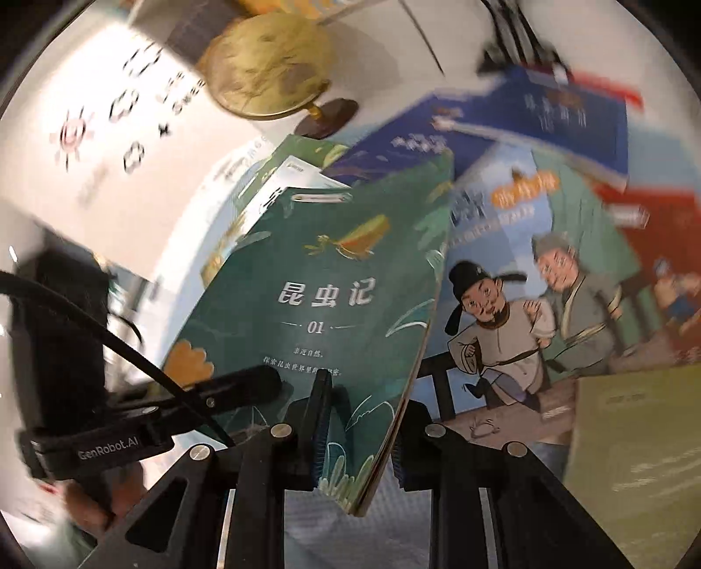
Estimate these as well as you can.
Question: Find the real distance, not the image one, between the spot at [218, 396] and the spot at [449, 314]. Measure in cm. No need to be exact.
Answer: 14 centimeters.

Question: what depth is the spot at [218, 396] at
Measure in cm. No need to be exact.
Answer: 12 centimeters.

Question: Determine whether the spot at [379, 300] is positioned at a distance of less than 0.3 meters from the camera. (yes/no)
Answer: Yes.

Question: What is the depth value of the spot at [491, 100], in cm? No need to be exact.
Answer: 20 centimeters.

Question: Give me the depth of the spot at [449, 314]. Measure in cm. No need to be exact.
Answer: 16 centimeters.

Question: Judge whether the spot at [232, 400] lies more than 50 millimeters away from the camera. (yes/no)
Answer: Yes.

